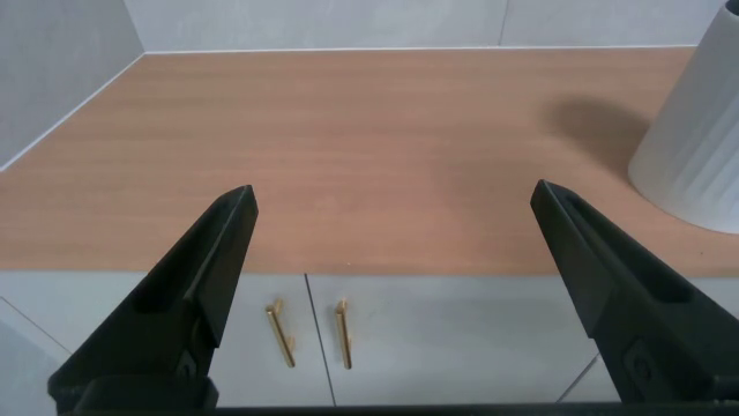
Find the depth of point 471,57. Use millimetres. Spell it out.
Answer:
Seven hundred ninety-nine millimetres.
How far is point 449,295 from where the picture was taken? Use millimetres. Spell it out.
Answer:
Four hundred thirty-nine millimetres.
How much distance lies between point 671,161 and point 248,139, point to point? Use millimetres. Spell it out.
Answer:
Five hundred fifty-two millimetres.
